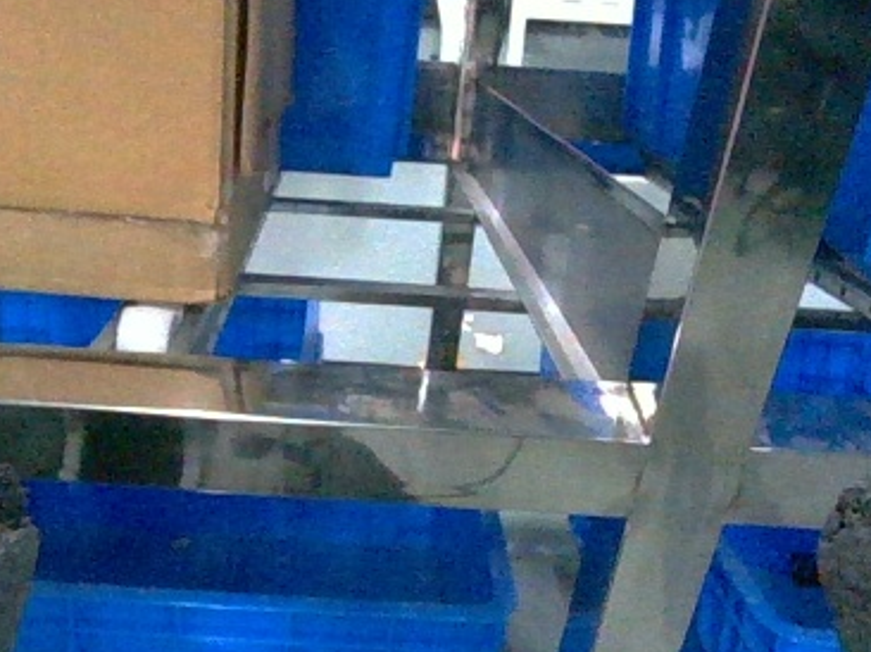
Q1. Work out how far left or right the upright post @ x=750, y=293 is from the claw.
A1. Right 0.126 meters

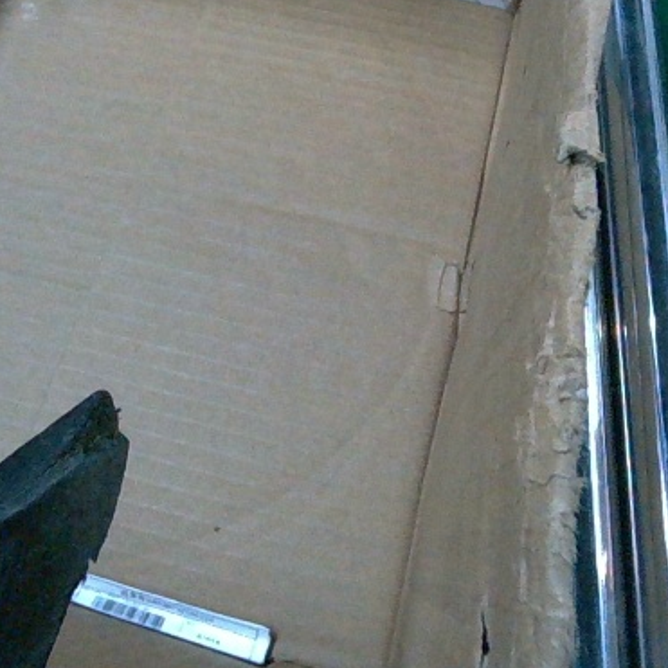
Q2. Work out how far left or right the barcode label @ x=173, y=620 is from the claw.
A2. Left 0.073 meters

